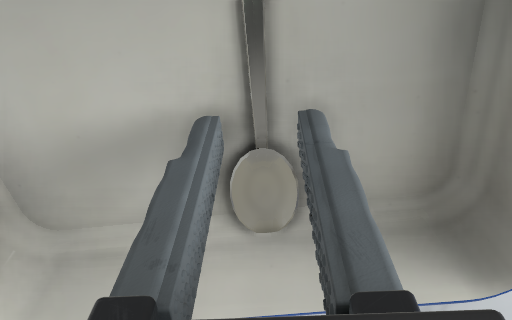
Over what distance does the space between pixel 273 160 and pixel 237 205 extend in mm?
36

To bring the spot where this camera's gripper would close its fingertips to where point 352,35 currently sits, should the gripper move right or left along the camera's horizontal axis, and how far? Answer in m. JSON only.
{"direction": "right", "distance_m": 0.041}

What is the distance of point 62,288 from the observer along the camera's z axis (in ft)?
0.719

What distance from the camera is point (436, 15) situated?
163mm

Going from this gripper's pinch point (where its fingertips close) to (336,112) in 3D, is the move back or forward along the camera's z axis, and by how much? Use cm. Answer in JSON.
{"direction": "forward", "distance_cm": 2.2}

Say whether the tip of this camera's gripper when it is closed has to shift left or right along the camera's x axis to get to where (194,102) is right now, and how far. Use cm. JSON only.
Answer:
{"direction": "left", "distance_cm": 3.2}

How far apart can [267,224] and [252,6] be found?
0.121 m

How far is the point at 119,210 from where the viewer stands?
0.740ft

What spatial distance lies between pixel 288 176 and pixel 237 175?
2.7 centimetres

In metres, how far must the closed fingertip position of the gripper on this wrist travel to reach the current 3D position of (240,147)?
0.035

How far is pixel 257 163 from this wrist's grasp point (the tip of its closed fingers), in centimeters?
3.7

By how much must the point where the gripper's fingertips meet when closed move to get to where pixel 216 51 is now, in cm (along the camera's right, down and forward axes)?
(-1.9, -3.6, 0.4)

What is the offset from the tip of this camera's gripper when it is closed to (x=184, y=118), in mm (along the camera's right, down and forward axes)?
(-37, -8, 24)

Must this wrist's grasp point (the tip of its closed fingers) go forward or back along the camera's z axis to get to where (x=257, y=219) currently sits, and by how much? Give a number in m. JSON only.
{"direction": "forward", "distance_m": 0.055}

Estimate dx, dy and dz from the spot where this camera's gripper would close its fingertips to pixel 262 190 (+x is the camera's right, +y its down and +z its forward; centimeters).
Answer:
(0.2, 3.0, 4.7)

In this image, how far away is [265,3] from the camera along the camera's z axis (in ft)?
0.527

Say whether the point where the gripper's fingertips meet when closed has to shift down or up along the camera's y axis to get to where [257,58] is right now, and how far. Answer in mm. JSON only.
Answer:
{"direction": "up", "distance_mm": 32}

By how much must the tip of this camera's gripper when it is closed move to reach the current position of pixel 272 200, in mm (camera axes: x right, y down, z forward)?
(8, 36, 50)

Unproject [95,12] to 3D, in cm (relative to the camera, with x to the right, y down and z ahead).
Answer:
(-6.8, -6.3, 16.3)

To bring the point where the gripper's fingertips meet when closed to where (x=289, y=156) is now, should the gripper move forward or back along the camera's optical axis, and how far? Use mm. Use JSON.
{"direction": "forward", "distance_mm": 36}
